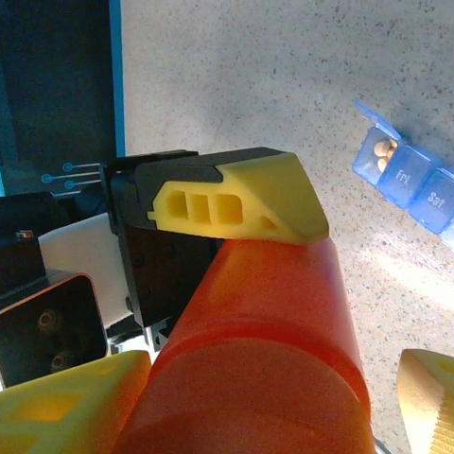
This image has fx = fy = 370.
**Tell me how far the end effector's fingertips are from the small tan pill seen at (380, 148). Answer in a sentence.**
Distance from the claw tips to the small tan pill seen at (380, 148) is estimated at 223 millimeters.

